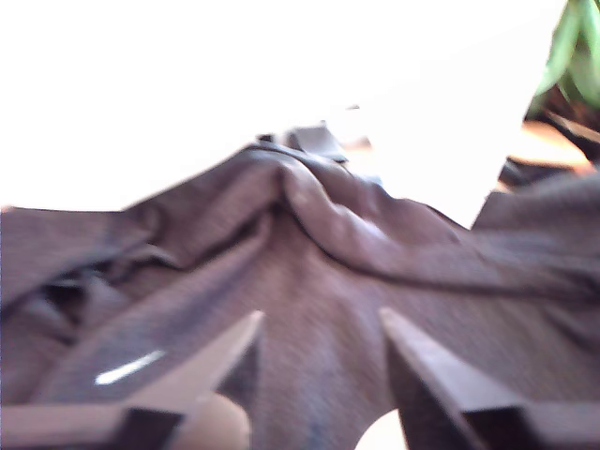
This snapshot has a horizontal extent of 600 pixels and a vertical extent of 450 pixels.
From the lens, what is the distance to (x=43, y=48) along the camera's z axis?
1.035 ft

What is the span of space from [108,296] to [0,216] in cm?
12.3

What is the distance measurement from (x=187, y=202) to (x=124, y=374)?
0.590 feet

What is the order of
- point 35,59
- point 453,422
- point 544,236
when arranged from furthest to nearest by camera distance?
point 544,236, point 35,59, point 453,422

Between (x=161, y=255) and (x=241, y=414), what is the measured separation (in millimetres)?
320

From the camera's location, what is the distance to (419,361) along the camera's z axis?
9.5 centimetres

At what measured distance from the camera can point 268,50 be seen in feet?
1.236

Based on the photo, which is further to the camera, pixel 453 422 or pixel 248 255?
pixel 248 255

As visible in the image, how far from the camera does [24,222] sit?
385 millimetres

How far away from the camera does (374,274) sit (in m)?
0.414

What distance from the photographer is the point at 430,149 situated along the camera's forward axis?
495 millimetres

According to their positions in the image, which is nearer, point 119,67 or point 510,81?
point 119,67

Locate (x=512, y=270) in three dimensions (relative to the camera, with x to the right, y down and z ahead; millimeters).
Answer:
(200, 45, 408)

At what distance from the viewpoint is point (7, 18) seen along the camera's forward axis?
0.301 metres

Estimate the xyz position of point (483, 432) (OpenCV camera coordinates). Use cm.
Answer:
(2.9, 3.4, 6.9)

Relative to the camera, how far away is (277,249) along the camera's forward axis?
1.401ft

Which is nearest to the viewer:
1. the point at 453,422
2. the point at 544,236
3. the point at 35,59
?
the point at 453,422

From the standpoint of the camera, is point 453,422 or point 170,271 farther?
point 170,271

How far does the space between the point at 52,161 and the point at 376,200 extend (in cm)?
31.9

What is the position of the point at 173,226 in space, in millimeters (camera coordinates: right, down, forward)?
(-130, 3, 428)

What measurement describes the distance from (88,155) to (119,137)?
3.2 cm

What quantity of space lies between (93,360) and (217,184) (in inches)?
7.61

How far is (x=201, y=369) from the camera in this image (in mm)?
93
